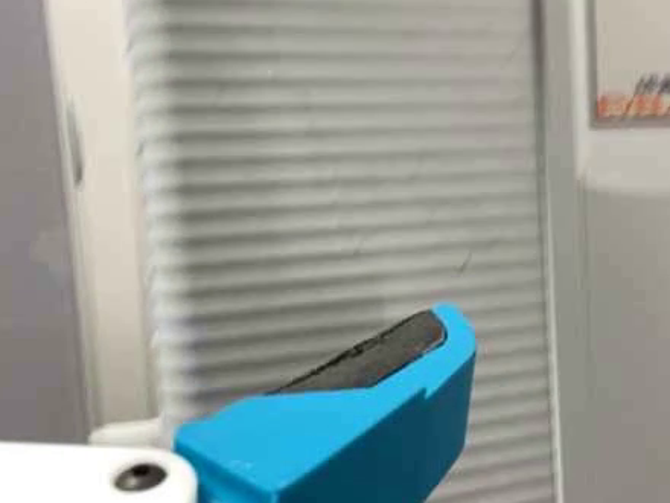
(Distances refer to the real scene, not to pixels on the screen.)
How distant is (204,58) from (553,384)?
14.7 centimetres

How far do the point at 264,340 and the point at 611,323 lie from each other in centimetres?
11.4

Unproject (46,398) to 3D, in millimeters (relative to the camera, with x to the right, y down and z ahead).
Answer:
(-102, 52, 248)

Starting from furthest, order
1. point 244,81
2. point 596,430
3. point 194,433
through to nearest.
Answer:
point 596,430 → point 244,81 → point 194,433

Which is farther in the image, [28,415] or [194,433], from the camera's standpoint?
[28,415]

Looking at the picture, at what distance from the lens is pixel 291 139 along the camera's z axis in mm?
198

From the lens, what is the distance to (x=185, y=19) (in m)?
0.187

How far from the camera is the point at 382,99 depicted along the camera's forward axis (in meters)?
0.202

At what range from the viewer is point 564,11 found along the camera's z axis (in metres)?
0.214

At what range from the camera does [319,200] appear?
19.9cm

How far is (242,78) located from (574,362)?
137 millimetres

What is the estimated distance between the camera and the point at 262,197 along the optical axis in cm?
19.6

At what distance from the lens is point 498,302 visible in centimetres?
21.5

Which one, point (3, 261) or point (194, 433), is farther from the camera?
point (3, 261)

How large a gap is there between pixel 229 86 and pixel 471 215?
0.082 meters

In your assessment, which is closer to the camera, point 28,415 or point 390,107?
point 390,107

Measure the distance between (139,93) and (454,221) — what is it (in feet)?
0.325

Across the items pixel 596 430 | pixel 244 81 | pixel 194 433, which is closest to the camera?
pixel 194 433

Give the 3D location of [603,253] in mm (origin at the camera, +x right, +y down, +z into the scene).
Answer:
(88, 1, 222)

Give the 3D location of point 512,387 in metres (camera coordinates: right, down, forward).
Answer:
(0.057, 0.043, 0.219)

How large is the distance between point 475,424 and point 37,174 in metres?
0.174

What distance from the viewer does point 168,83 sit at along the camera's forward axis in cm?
18.8

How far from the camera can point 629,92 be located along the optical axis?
8.86 inches
